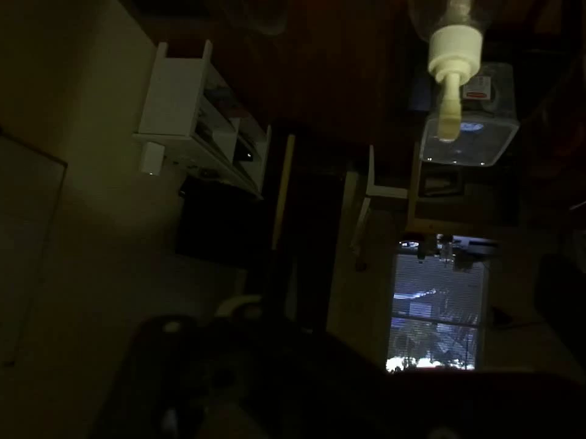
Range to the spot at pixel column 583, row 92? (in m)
2.12
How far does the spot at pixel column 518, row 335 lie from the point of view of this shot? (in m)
3.70
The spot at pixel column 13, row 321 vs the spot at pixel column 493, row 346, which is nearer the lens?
spot at pixel column 13, row 321
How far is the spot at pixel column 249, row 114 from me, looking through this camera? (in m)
3.19
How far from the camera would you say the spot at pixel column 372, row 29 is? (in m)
2.06
